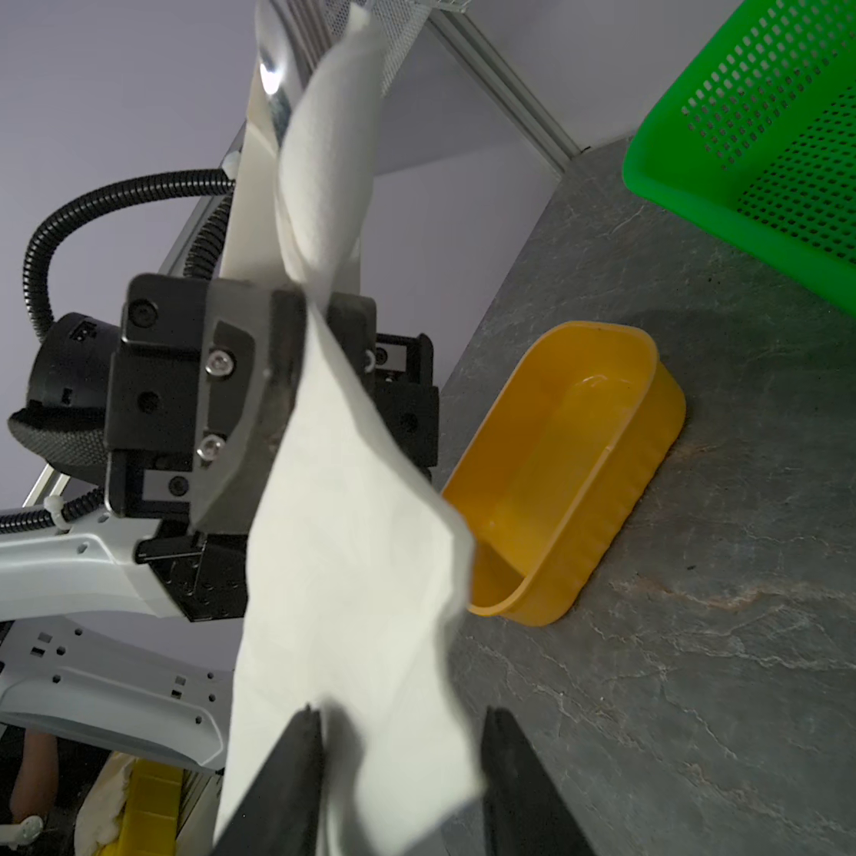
> Along the approach direction, how far must the gripper still advance to reach the orange tray at (584, 420)? Tell me briefly.
Estimated 381 millimeters.
> Horizontal alignment with the orange tray at (584, 420) requires moving which way, left or right? Tell me briefly.
Right, no doubt.
